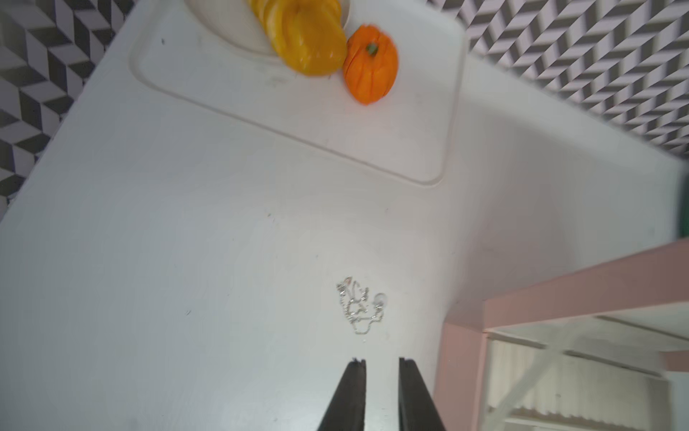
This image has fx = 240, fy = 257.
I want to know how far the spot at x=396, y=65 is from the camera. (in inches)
12.5 inches.
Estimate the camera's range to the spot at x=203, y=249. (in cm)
Close to 26.4 centimeters.
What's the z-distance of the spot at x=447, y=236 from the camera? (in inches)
I'd estimate 12.9 inches.
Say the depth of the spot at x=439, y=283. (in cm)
It's about 31.3 centimeters away.
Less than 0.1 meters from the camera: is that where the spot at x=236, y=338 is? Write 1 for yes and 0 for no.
0
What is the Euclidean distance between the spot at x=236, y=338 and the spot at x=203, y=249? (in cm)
It's about 9.7 centimeters.
